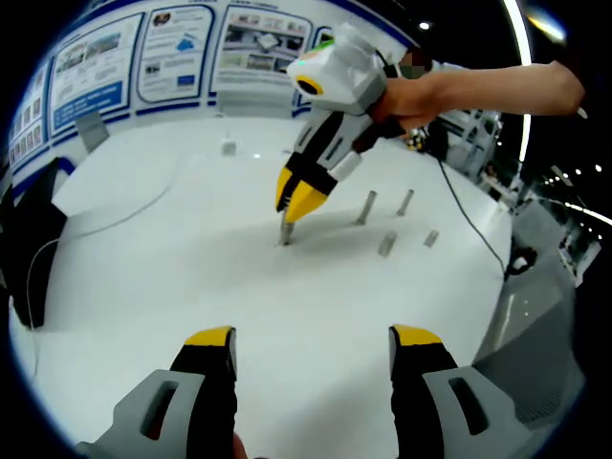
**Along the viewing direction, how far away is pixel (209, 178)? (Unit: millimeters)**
approximately 335 mm

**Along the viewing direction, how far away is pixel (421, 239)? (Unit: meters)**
approximately 0.332 m

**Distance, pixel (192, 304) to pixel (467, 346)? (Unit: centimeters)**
approximately 32.0 cm

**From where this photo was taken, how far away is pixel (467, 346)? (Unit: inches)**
approximately 6.7 in

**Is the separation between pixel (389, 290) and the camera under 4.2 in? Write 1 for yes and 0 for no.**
0

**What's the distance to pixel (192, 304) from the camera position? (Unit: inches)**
approximately 6.2 in

